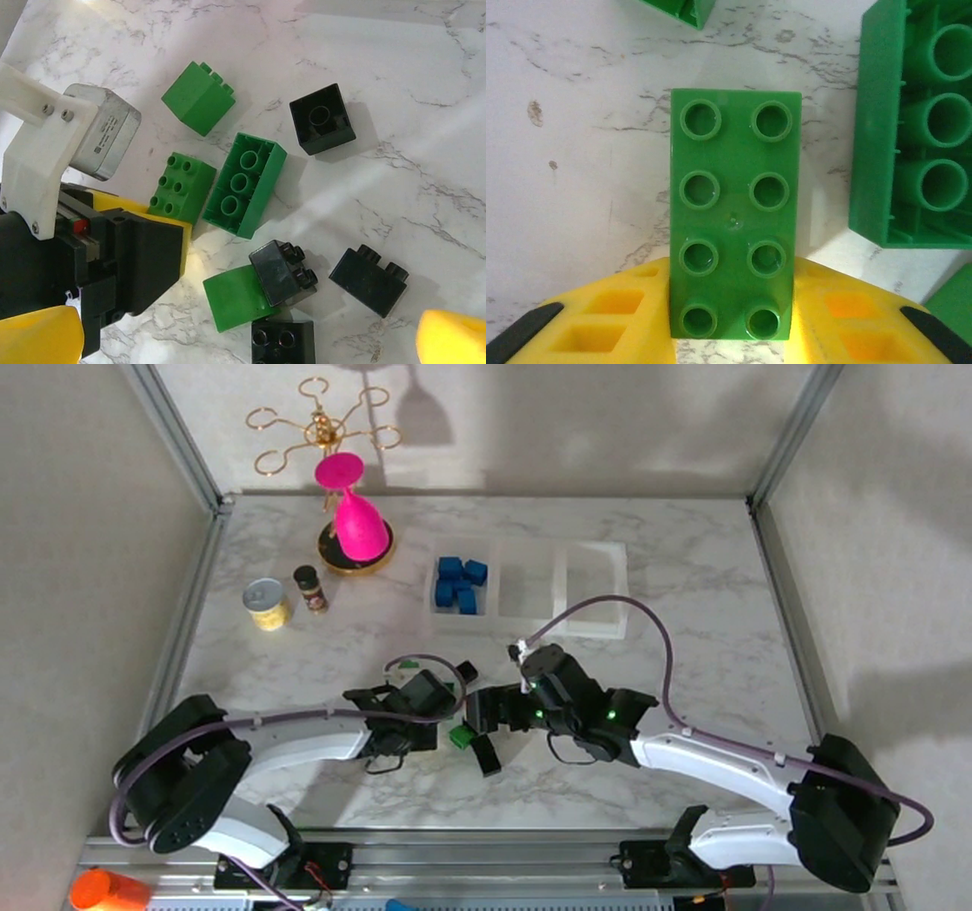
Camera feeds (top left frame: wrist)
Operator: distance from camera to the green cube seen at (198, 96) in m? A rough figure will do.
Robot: About 0.25m
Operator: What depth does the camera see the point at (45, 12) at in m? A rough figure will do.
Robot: About 0.47m
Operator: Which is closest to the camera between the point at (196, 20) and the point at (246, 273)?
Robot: The point at (246, 273)
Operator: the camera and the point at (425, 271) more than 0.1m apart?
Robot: Yes
